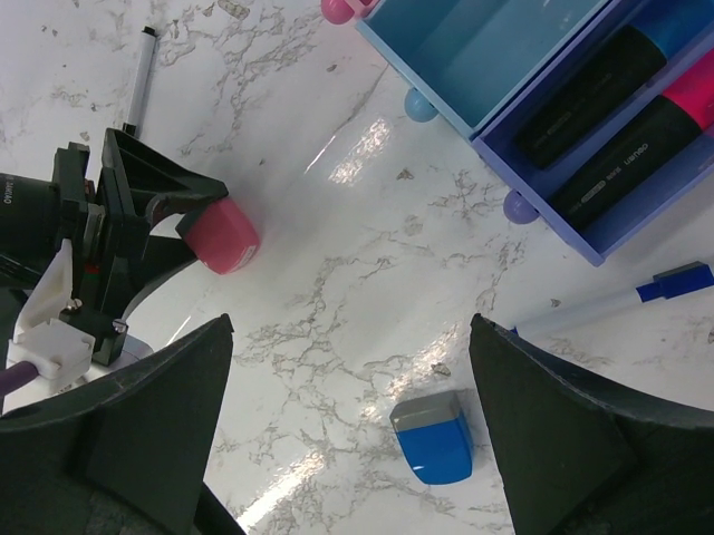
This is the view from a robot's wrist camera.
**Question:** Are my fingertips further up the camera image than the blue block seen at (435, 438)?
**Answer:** Yes

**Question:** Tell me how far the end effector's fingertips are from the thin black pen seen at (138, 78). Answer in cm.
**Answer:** Roughly 28.8 centimeters

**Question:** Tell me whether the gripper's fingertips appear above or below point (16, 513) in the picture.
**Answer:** Above

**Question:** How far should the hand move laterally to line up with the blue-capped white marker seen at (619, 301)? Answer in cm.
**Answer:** Right: 15.1 centimeters

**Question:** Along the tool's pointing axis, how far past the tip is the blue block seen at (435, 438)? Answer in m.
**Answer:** Roughly 0.013 meters

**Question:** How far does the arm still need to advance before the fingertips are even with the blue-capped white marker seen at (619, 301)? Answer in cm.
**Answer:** Roughly 6.1 centimeters

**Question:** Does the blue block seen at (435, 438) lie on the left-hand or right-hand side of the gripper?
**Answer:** Right

